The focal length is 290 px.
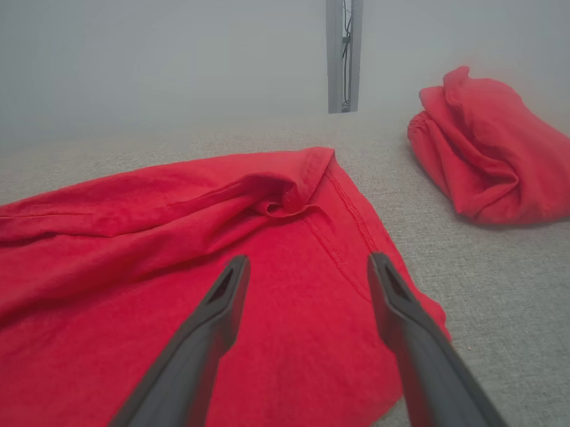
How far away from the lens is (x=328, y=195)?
0.22 m

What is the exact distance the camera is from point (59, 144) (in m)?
0.39

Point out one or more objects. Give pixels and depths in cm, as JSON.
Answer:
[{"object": "grey post", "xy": [344, 53], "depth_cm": 62.2}]

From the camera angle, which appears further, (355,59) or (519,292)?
(355,59)

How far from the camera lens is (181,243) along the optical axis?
175 millimetres

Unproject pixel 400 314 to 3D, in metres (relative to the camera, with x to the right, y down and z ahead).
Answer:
(0.031, 0.027, 0.076)

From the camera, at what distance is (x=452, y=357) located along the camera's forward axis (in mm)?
62

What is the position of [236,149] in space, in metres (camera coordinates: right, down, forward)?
(-0.051, -0.066, 0.315)

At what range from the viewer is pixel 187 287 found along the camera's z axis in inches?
6.75

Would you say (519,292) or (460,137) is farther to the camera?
(460,137)

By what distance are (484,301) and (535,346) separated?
30mm

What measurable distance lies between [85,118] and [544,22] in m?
1.00

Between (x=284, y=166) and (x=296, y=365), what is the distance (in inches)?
5.36

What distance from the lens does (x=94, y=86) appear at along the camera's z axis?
0.66 meters

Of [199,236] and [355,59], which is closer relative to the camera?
[199,236]

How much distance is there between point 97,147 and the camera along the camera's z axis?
36.0cm

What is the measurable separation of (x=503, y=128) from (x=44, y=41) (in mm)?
791

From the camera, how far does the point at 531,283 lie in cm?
15.5
